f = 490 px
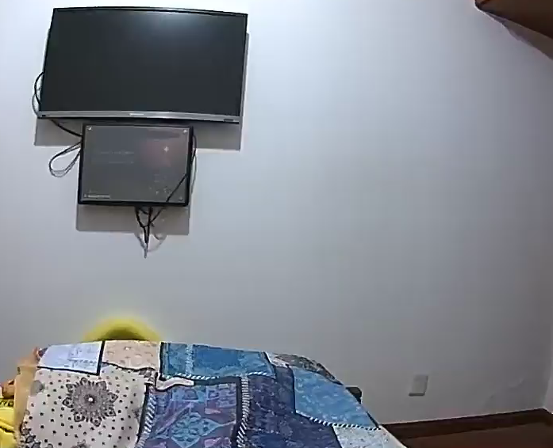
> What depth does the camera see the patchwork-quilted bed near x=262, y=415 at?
86 centimetres
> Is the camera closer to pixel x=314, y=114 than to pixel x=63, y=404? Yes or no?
no
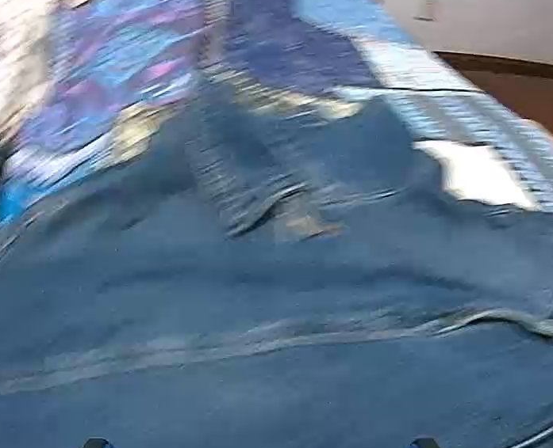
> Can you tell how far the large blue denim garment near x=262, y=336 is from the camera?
24 centimetres
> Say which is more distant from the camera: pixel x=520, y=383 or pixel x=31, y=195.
pixel x=31, y=195
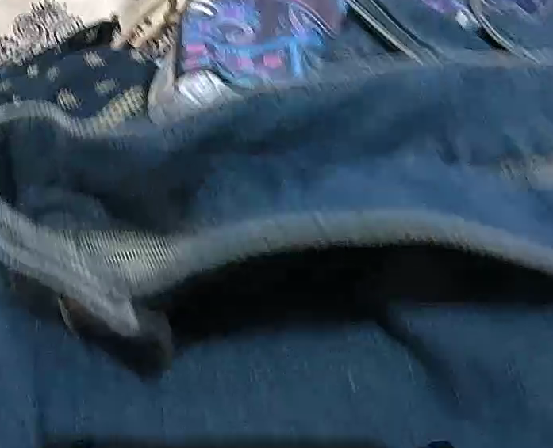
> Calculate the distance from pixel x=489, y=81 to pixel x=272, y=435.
13 centimetres
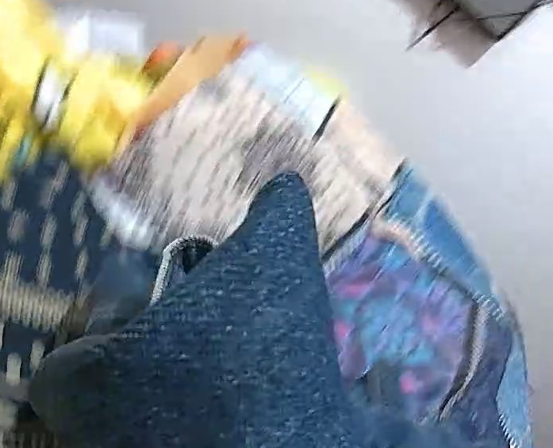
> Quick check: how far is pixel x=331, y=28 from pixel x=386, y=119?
30 centimetres
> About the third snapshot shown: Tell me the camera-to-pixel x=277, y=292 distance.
13 centimetres
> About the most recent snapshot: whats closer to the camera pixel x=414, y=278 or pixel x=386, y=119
pixel x=414, y=278
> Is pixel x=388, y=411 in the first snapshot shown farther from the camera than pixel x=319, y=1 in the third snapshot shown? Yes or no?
yes
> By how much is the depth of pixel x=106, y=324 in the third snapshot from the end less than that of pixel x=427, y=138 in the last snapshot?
111 centimetres
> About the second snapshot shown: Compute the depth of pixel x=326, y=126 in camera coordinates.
35 centimetres
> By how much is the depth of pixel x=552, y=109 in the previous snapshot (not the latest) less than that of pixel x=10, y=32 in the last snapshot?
14 centimetres
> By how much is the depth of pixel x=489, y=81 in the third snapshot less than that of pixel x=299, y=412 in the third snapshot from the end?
7 centimetres
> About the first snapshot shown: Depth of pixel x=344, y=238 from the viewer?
192 centimetres
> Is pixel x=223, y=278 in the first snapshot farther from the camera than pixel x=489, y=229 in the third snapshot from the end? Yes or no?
yes
